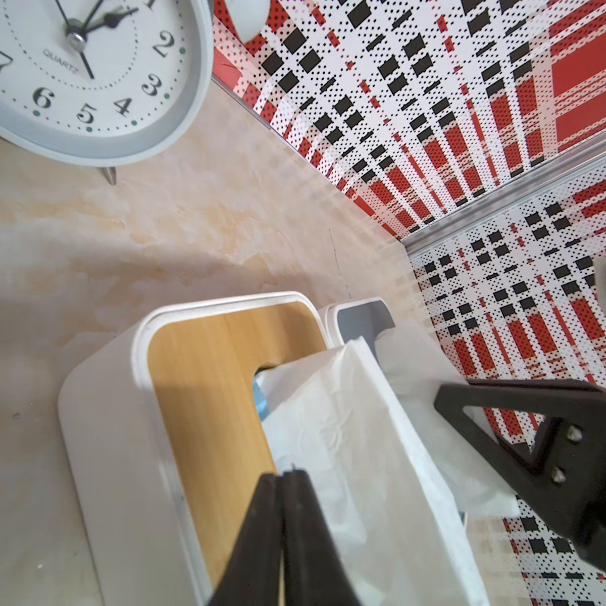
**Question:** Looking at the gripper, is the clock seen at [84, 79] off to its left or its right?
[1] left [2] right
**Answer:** [1]

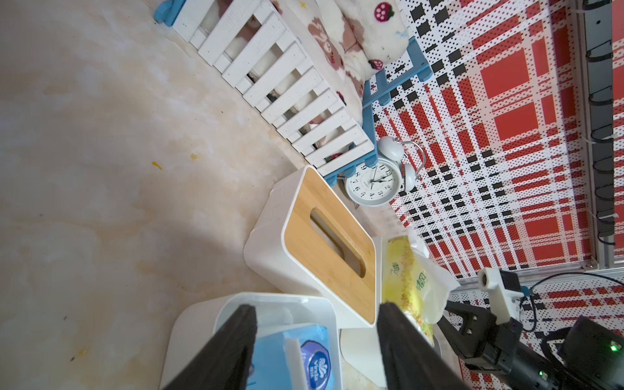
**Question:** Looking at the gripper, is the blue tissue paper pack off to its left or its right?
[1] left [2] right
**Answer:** [1]

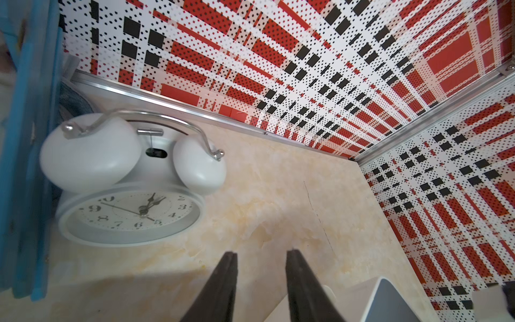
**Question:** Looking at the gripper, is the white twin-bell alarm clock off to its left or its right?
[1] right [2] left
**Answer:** [2]

